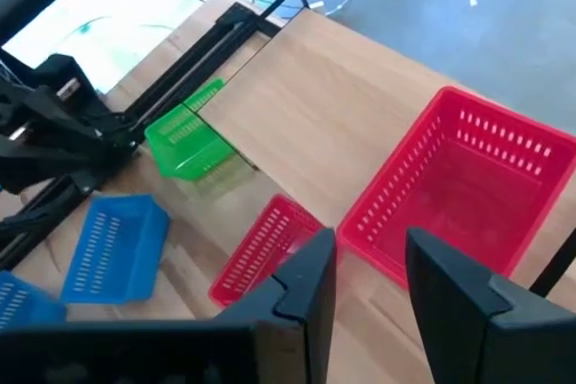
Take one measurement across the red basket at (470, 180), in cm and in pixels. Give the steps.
Actual size ≈ 11.2 cm
Edge pixels: (393, 152), (532, 238)
Apparent size = √((532 - 393)² + (238 - 152)²) = 163 px
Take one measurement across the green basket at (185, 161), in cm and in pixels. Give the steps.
Actual size ≈ 11.7 cm
Edge pixels: (176, 106), (218, 163)
Apparent size = √((218 - 176)² + (163 - 106)²) = 71 px
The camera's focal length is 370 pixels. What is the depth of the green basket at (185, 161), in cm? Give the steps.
Distance = focal length × actual size / apparent size = 370 × 11.7 / 71 = 61.0 cm
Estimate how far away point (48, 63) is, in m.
0.38
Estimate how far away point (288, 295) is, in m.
0.07
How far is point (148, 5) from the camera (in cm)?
237.6
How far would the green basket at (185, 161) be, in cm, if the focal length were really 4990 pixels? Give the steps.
Distance = focal length × actual size / apparent size = 4990 × 11.7 / 71 = 822.3 cm
